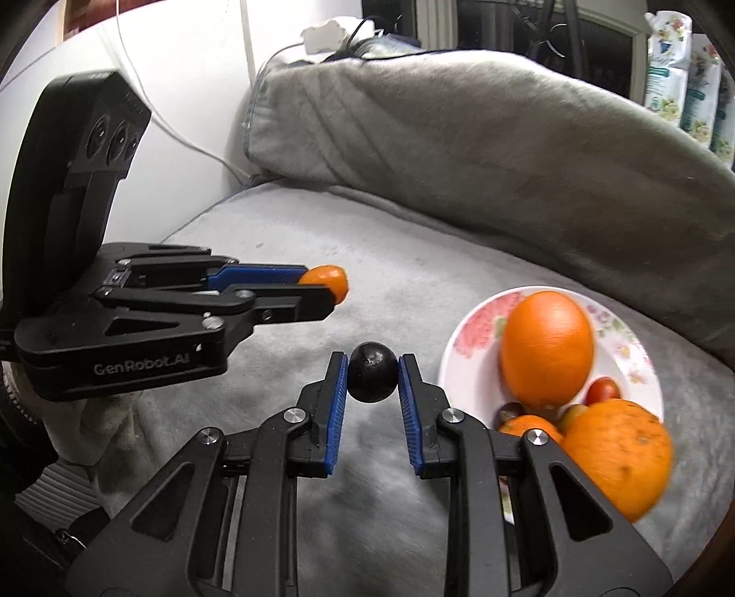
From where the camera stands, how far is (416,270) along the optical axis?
10.44 inches

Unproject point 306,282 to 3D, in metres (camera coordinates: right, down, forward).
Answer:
(-0.034, -0.004, 0.149)

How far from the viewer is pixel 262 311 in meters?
0.110

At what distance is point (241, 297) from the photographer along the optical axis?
0.104 m

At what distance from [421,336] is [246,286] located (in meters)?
0.138

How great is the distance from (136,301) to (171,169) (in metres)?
0.380

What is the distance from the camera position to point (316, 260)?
28.5cm

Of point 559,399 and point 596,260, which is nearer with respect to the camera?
point 559,399

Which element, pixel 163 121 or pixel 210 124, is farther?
pixel 210 124

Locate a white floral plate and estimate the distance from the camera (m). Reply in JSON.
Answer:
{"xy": [473, 331], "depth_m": 0.180}

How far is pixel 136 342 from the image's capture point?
0.197 feet

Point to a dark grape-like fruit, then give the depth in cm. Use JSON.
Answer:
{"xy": [509, 411], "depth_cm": 14.2}

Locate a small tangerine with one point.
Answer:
[528,424]

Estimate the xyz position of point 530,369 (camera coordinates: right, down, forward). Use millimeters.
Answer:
(89, 44, 134)

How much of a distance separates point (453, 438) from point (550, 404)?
0.100 m

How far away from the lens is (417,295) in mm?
242

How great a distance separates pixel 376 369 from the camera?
0.378 ft

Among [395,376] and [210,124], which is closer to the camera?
[395,376]

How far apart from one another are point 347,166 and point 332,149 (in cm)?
3.4

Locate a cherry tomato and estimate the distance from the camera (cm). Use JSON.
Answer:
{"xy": [602, 391], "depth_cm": 13.0}

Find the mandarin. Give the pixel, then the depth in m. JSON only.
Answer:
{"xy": [327, 281], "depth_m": 0.147}

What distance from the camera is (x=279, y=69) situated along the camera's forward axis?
0.337 m
